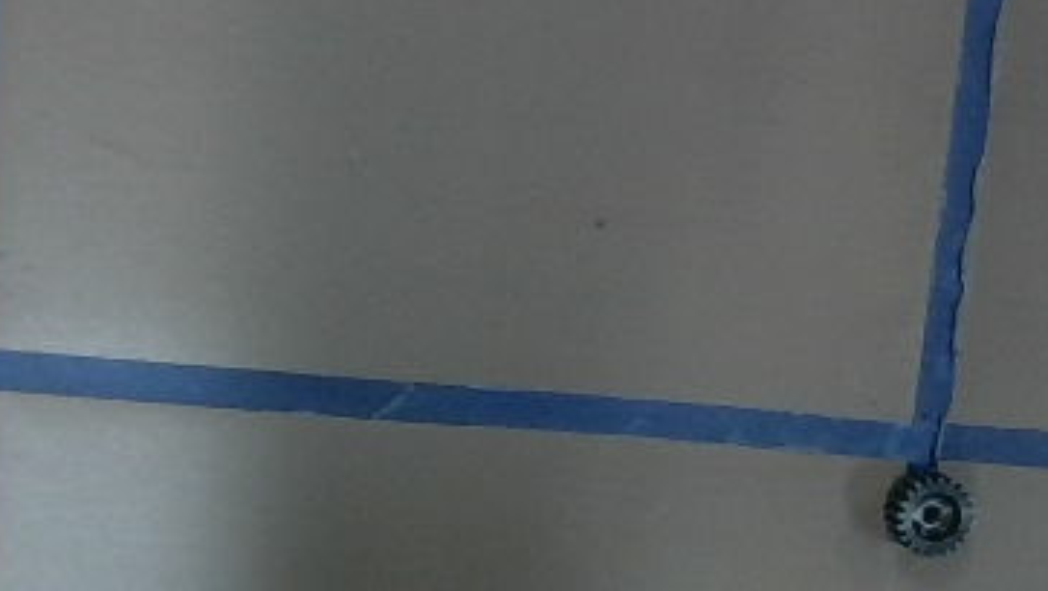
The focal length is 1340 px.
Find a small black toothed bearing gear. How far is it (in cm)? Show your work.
Location: (927, 505)
Endpoints: (889, 493), (966, 532)
Size in the image = √((966 - 889)² + (532 - 493)²) = 86 px
Actual size ≈ 2.3 cm
Depth = focal length · actual size / size in the image = 1340 · 2.3 / 86 = 35.8 cm
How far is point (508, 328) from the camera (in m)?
0.341
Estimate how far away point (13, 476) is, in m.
0.330
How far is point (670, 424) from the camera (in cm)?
34.8
